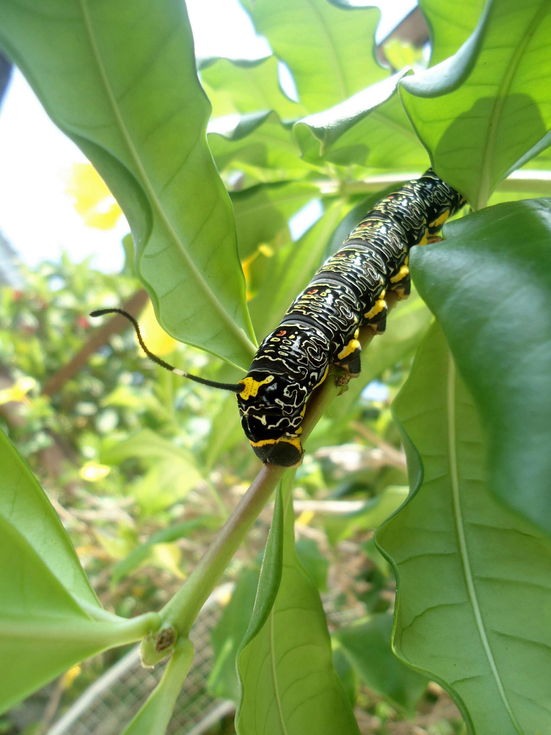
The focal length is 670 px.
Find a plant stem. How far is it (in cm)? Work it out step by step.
Position in the image: (242, 521)
Edge pixels: (144, 662), (391, 292)
Size in the image = √((391 − 144)² + (662 − 292)²) = 445 px
True size ≈ 8.5 cm
Depth = focal length × true size ÷ size in the image = 670 × 8.5 ÷ 445 = 12.8 cm
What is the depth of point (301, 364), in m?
0.168
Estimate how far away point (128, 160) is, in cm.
14.5
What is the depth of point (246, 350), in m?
0.164
